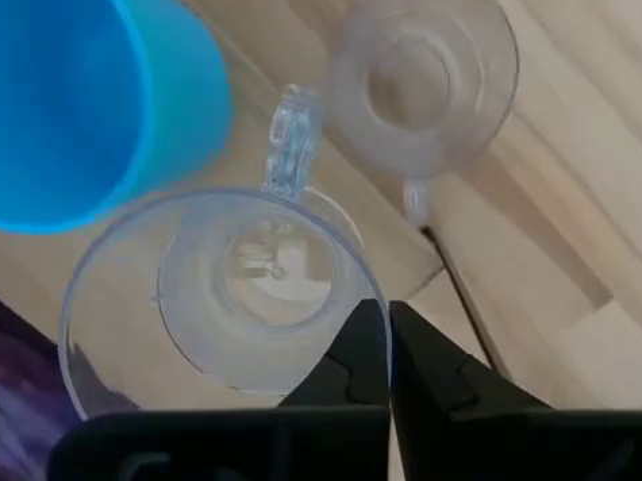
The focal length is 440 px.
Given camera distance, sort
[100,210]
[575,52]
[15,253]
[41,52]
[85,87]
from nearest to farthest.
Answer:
[100,210]
[41,52]
[85,87]
[575,52]
[15,253]

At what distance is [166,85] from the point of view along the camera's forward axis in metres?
0.13

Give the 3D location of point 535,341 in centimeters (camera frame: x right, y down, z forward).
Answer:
(14.0, 6.5, 27.3)

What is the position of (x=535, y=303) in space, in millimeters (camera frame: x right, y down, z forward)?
(136, 40, 266)

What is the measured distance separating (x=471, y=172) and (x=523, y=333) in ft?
0.36

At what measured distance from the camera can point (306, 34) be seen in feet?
0.78

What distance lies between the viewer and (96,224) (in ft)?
0.80

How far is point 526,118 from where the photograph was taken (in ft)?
0.78

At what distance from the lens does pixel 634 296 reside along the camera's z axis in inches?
10.16

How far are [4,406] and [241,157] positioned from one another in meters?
0.20

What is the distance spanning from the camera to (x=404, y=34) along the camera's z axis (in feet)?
0.76

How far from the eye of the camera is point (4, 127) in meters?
0.17

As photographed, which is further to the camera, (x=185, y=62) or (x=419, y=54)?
(x=419, y=54)

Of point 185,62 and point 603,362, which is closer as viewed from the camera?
point 185,62

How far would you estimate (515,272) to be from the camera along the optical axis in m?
0.26

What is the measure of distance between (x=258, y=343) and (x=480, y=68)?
186 millimetres

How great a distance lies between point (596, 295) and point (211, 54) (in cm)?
25.6
